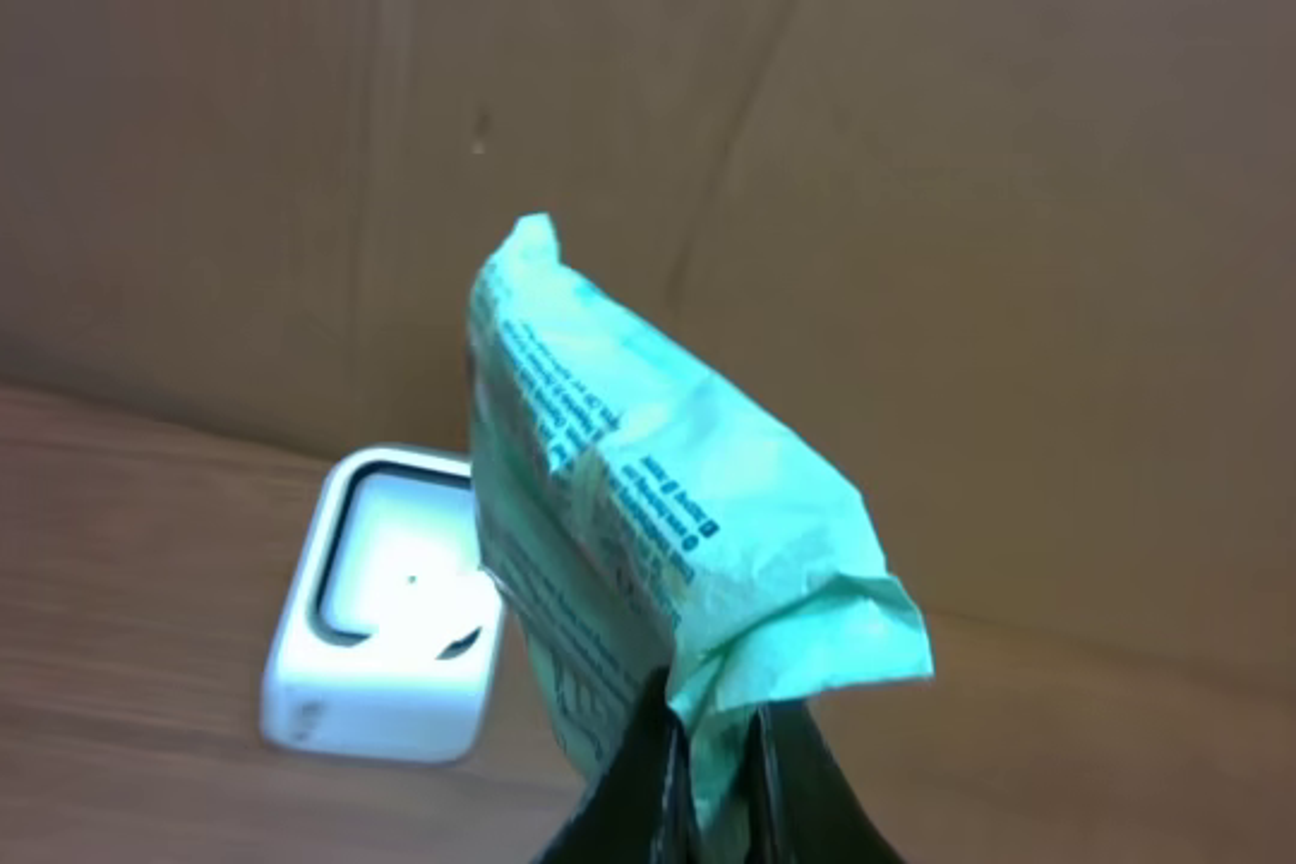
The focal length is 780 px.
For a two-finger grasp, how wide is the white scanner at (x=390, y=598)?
I'd say 9.2 centimeters.
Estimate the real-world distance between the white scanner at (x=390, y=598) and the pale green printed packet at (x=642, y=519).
Somewhere around 29.5 centimeters.
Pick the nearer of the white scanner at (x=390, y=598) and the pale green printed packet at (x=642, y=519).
I'd say the pale green printed packet.
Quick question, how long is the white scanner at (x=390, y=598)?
14.6 centimeters.
